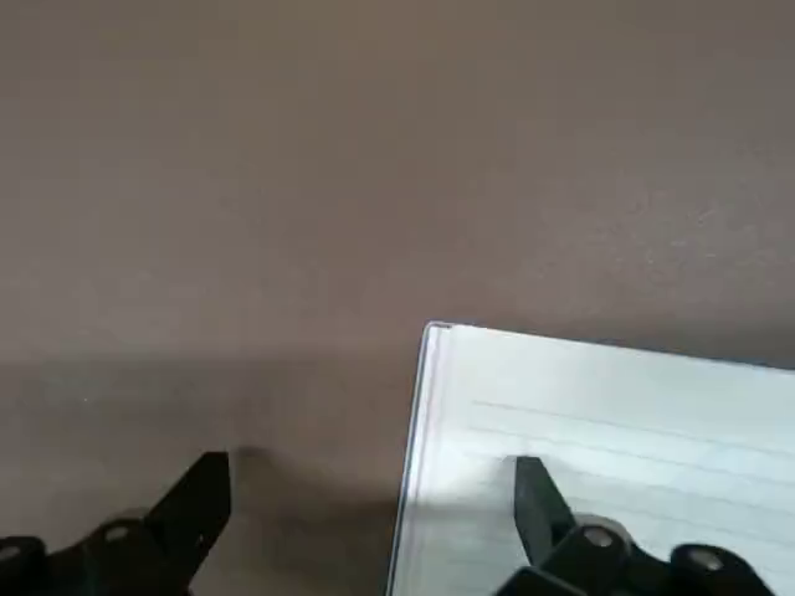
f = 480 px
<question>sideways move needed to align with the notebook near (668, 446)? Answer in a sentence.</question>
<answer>Lining my fingers up with the notebook near (668, 446) takes a sideways move of 8.7 centimeters right.</answer>
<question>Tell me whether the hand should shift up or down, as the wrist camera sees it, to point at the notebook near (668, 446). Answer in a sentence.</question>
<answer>Going by the hand-eye camera, the hand must shift toward the notebook near (668, 446) up.</answer>
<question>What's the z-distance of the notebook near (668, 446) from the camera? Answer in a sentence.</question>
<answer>Seen from the camera, the notebook near (668, 446) lies at a depth of 14.0 centimeters.</answer>
